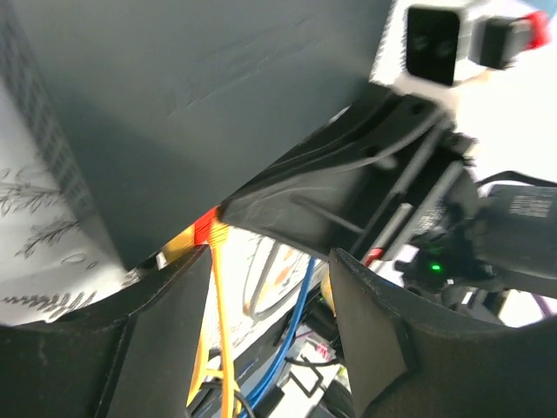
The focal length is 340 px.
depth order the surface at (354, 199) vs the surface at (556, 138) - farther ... surface at (556, 138)
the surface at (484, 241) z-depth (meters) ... 0.222
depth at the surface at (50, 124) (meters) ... 0.070
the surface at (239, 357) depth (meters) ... 0.403
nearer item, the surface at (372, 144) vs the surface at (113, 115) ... surface at (113, 115)
